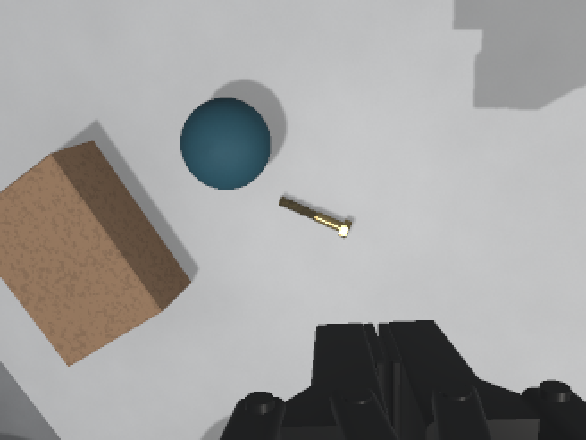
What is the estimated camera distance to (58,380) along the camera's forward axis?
0.37 metres

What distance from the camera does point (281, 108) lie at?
303 mm

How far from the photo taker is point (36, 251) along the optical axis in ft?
1.00

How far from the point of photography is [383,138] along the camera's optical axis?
0.30 m

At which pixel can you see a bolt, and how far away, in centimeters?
(317, 217), 30.6 centimeters

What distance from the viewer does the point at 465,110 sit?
0.29 meters

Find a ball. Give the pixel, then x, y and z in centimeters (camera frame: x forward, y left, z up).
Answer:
(226,143), at (27.3, 2.8, 3.1)

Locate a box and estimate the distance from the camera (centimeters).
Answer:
[77, 251], 30.0 centimeters
